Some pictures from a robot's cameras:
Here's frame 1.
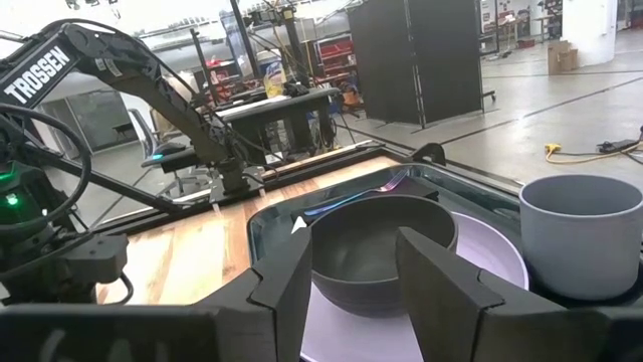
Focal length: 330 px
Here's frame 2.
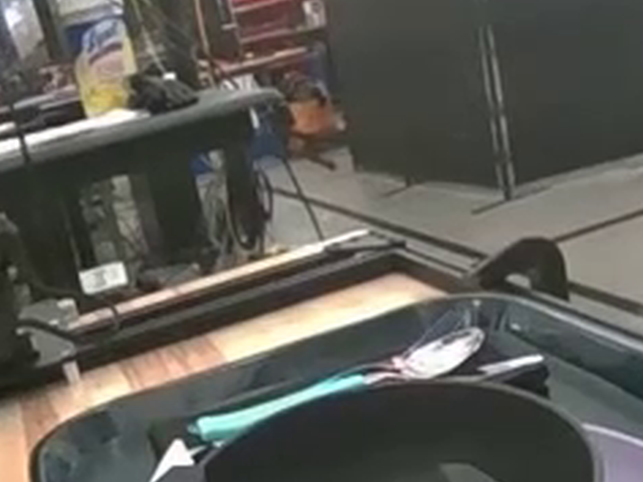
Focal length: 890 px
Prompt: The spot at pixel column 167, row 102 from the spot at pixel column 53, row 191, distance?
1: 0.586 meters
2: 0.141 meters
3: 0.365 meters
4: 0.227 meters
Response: 4

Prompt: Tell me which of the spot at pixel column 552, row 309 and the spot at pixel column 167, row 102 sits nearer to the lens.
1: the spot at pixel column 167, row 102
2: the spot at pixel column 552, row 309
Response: 2

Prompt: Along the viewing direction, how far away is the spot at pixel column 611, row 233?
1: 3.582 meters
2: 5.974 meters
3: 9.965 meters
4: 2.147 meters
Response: 1

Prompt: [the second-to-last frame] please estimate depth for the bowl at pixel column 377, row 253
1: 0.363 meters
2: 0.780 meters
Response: 1

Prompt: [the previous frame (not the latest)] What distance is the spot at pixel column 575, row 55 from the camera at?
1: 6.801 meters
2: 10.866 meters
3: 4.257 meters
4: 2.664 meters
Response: 3

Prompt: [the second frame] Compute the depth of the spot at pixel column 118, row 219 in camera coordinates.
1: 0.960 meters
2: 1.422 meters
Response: 2

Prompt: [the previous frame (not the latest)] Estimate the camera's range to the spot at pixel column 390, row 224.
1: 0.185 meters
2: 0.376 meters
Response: 2

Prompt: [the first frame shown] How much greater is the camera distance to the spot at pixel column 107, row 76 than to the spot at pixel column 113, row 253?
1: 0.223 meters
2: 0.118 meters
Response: 2

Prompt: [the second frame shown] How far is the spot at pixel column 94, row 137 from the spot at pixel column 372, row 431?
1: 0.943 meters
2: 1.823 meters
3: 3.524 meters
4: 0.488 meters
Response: 1

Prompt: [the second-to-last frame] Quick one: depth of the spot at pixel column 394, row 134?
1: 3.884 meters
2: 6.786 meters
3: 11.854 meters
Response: 1

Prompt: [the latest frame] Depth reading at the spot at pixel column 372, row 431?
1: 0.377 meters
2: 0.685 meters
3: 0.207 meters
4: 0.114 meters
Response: 1

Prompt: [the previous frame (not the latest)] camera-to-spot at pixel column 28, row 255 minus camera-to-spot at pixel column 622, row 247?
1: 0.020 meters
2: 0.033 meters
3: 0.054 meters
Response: 3

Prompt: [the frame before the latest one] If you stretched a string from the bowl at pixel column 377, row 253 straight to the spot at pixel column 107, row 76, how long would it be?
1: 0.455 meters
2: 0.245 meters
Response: 1

